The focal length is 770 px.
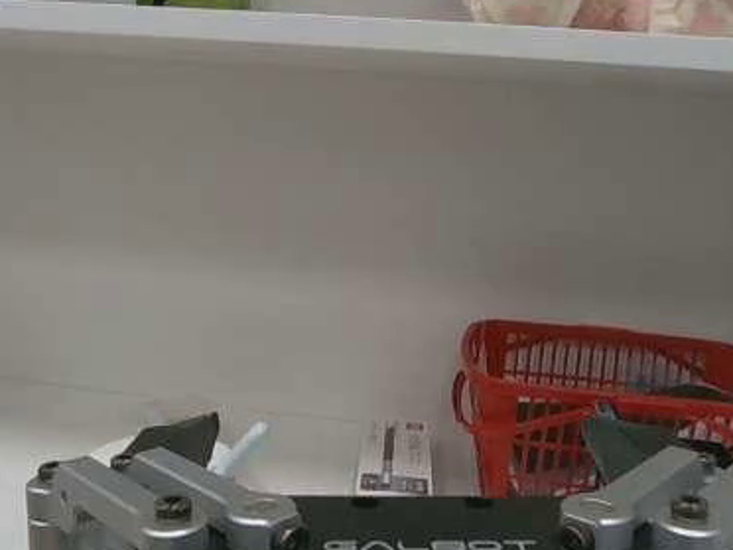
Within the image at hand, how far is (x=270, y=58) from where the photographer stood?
1.835 feet

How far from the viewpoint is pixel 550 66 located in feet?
1.585

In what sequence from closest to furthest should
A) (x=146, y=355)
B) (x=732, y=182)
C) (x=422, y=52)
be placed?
1. (x=422, y=52)
2. (x=732, y=182)
3. (x=146, y=355)

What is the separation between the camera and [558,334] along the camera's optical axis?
69.0 centimetres

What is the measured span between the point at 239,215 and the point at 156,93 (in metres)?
0.136

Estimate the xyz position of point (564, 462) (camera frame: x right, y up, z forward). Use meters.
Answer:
(0.139, -0.132, 0.547)

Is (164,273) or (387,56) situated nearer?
(387,56)

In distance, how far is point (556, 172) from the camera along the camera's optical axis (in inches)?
26.58

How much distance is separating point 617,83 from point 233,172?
0.345 metres

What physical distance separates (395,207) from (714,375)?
0.315m

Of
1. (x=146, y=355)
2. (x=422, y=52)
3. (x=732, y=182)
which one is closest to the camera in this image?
(x=422, y=52)

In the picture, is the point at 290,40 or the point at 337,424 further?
the point at 337,424

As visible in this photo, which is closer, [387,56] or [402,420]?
[387,56]

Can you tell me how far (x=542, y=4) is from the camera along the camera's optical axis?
0.462 m

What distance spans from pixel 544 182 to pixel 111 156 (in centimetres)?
40.2

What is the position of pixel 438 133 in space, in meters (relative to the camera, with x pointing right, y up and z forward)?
(0.063, 0.126, 0.681)

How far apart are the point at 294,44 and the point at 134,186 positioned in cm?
32.9

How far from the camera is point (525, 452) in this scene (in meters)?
0.549

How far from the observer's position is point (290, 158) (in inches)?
27.63

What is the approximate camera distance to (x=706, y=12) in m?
0.447

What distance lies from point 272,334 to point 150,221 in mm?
158

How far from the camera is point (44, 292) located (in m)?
0.760

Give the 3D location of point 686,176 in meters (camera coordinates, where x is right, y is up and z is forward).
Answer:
(0.276, 0.085, 0.663)
